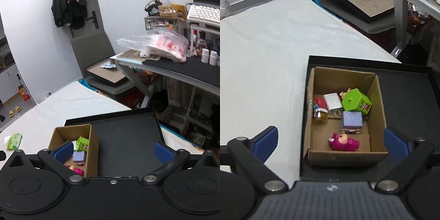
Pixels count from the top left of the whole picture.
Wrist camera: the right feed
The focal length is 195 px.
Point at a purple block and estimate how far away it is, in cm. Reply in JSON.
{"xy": [352, 119], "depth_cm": 42.0}
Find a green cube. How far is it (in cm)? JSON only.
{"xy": [356, 103], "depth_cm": 42.2}
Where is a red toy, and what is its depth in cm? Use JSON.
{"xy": [319, 101], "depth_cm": 45.0}
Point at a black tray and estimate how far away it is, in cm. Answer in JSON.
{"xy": [412, 96], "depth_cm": 54.4}
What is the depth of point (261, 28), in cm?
66.7
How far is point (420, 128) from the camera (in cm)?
47.8
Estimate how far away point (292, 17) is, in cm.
73.3
